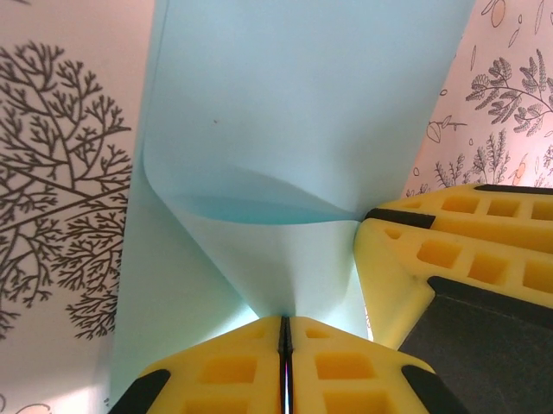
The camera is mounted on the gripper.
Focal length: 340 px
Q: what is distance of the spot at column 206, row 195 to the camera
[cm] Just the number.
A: 8.1
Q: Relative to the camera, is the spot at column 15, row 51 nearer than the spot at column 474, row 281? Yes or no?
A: Yes.
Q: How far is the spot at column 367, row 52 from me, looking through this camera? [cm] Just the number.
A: 9.5
